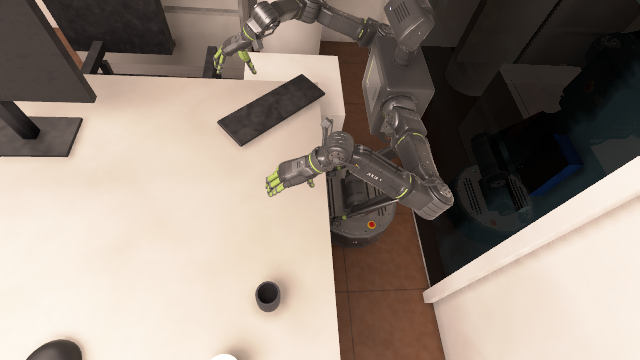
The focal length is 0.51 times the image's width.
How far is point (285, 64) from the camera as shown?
1939 millimetres

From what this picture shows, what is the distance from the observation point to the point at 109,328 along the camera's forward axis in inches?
40.82

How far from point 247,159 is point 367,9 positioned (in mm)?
2149

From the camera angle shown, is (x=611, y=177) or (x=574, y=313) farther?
(x=574, y=313)

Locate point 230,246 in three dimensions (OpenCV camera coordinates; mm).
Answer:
(-327, 243, 1211)

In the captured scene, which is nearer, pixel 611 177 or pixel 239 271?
pixel 611 177

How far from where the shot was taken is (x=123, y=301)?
3.545ft

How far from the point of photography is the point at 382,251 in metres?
2.087

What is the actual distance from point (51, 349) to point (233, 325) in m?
0.505

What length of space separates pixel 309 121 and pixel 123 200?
838mm

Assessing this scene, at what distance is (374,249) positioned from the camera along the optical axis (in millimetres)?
2088

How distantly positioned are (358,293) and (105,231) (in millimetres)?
1333

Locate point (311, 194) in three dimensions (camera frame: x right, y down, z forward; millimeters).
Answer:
(-35, 59, 1357)

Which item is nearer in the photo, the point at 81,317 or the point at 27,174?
the point at 81,317

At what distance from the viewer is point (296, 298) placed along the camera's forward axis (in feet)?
3.738

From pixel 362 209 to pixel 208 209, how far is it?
832 millimetres

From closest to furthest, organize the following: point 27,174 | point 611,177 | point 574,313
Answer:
1. point 611,177
2. point 574,313
3. point 27,174

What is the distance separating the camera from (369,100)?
50.04 inches

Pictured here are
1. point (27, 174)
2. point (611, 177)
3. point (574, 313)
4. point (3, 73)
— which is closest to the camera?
point (611, 177)

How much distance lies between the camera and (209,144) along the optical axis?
143.5 centimetres

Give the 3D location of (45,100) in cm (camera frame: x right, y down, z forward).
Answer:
(-98.9, -28.6, 119.3)

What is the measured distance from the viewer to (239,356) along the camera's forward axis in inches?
40.65

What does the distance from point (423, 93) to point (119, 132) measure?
4.096 ft
